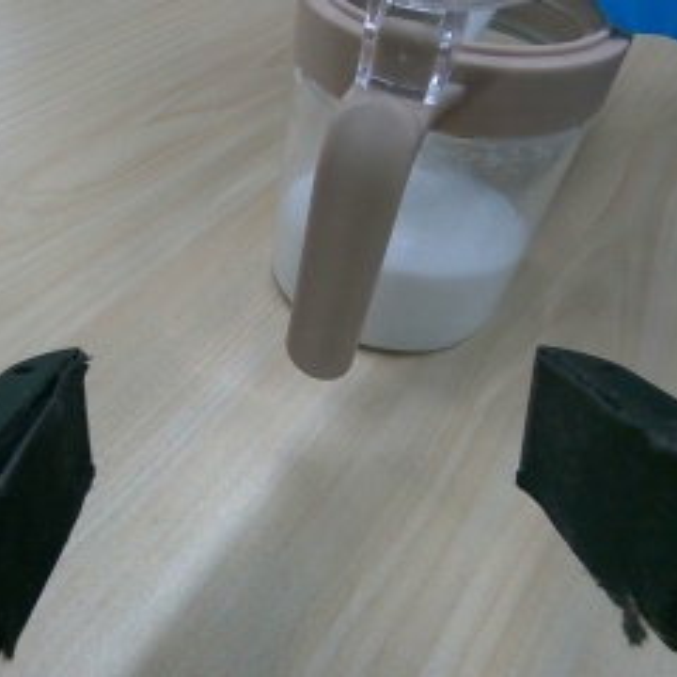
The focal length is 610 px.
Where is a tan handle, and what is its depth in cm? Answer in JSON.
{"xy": [382, 122], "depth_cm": 11.4}
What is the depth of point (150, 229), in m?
0.226
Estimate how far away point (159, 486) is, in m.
0.157
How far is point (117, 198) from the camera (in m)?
0.237
